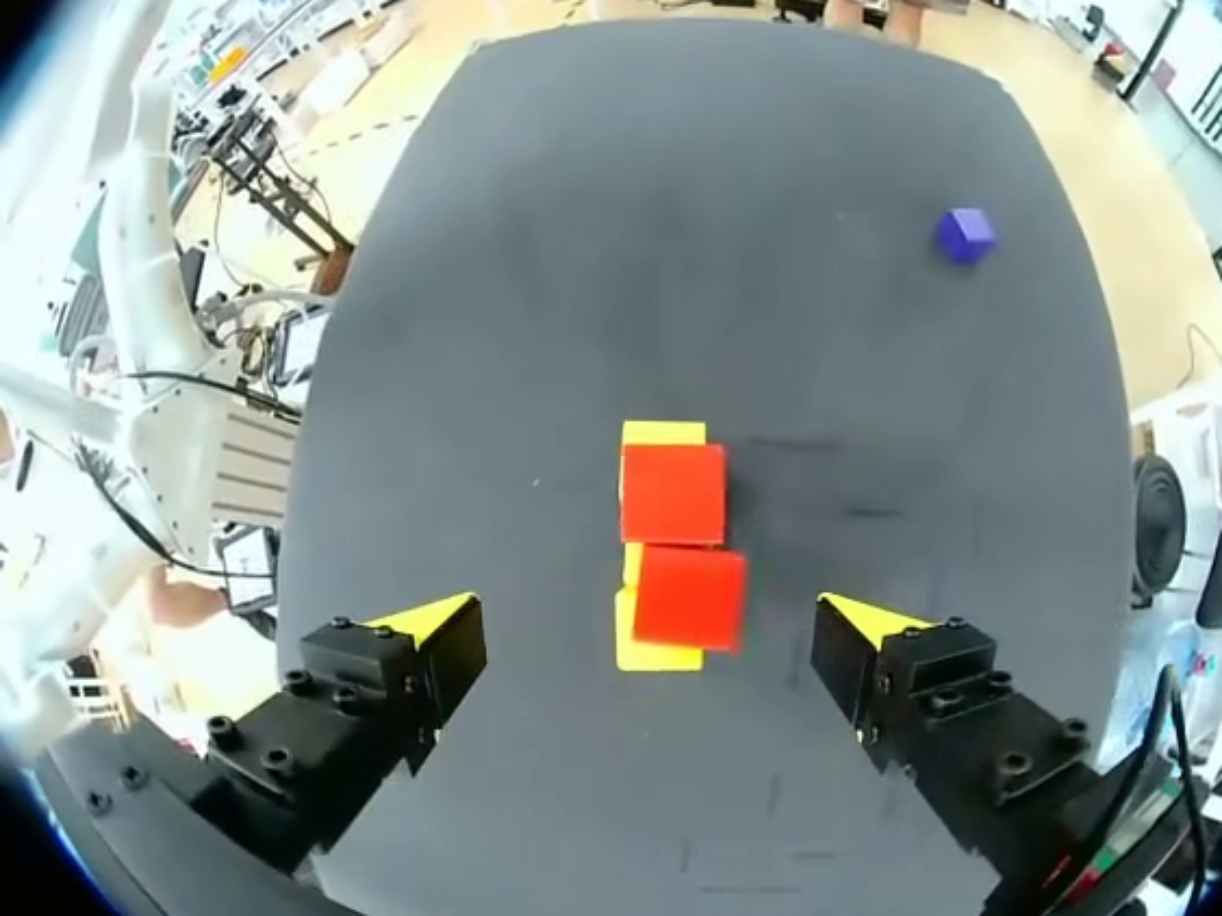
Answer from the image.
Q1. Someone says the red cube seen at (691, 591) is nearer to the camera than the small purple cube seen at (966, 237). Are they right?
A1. Yes

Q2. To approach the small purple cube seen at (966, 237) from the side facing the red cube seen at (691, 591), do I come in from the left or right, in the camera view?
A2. Left

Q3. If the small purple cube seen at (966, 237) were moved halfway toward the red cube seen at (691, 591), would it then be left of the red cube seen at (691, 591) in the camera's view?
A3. No

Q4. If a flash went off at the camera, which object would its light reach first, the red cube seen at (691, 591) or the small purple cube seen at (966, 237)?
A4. The red cube

